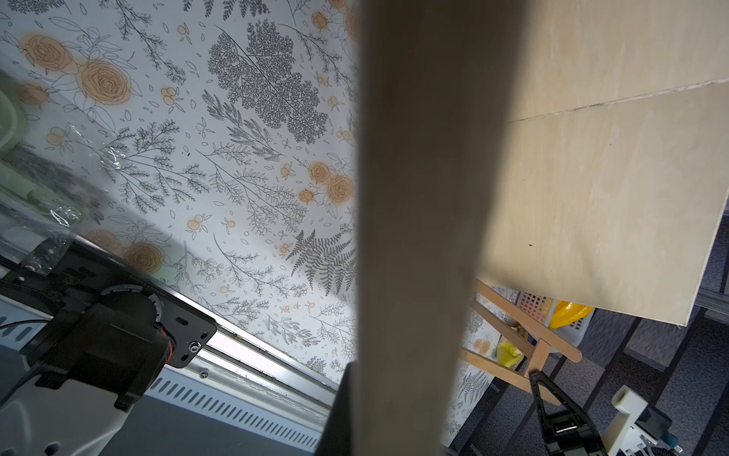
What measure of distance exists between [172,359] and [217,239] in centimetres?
15.8

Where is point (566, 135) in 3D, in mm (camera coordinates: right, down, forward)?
(288, -124, 372)

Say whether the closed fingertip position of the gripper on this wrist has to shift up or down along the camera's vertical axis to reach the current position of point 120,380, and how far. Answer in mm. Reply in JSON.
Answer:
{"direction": "down", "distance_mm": 70}

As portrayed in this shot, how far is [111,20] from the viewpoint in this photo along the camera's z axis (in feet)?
0.840

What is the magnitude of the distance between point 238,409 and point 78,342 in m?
0.275

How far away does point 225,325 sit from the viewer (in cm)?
37.7

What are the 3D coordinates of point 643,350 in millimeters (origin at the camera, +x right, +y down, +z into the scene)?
(737, 311, 685)

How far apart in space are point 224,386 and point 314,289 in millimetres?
189

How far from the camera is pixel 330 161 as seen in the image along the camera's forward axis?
0.395m

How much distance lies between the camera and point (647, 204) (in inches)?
13.82

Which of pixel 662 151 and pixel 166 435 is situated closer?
pixel 662 151

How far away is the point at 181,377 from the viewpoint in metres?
0.360

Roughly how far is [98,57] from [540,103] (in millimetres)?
473

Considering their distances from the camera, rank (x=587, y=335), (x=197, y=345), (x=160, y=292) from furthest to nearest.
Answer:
(x=587, y=335) > (x=197, y=345) > (x=160, y=292)

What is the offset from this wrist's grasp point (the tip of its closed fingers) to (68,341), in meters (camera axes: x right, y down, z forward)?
(-0.243, 0.036, 0.112)

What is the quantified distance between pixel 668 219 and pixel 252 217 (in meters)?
0.568

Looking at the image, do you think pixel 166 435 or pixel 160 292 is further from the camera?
pixel 166 435

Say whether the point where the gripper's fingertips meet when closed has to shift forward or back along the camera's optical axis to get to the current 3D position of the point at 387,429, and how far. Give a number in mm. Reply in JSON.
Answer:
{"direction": "back", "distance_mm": 29}

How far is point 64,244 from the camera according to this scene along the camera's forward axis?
0.270 m

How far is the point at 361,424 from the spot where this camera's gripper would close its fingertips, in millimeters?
18

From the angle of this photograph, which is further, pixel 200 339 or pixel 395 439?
pixel 200 339

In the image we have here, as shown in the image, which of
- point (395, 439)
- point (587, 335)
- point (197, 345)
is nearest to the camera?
point (395, 439)

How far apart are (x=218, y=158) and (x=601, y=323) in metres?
1.061

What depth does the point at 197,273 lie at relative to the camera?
0.343 metres

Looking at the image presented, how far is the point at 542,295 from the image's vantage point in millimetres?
473

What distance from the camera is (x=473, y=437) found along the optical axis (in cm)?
79.2

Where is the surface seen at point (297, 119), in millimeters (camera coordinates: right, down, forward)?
(-99, -140, 359)
